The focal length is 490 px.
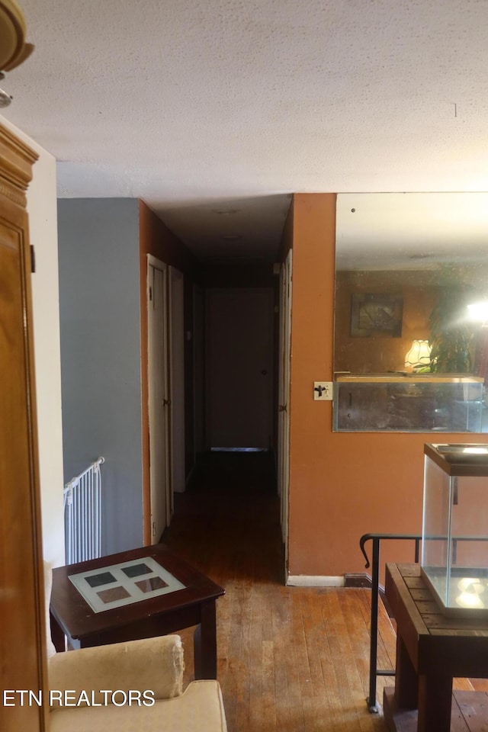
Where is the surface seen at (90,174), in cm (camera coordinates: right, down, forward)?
(-81, -101, 259)

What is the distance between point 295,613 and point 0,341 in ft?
8.68

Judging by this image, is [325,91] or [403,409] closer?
[325,91]

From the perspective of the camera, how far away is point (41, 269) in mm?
2170

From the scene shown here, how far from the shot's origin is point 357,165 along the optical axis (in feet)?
7.90

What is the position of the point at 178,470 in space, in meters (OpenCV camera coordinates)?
(-0.65, 1.03, 4.80)

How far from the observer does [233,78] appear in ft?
5.05

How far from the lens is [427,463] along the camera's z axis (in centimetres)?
172

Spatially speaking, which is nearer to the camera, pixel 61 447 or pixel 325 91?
pixel 325 91

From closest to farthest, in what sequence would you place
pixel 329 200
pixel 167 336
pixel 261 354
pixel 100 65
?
1. pixel 100 65
2. pixel 329 200
3. pixel 167 336
4. pixel 261 354

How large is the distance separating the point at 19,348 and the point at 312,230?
2459 mm

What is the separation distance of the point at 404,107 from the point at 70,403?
2.47 m

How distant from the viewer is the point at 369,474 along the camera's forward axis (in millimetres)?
3068

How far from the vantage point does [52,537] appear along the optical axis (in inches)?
88.7

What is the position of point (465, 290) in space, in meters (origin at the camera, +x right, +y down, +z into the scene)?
(1.33, -0.46, 2.95)

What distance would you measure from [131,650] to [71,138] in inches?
77.3

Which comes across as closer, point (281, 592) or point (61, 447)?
point (61, 447)

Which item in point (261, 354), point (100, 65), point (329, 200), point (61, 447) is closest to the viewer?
point (100, 65)

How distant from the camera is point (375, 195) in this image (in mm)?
2941

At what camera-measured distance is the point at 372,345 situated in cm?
298

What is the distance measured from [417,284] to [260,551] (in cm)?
216

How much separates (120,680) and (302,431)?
1811mm

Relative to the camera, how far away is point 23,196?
82cm
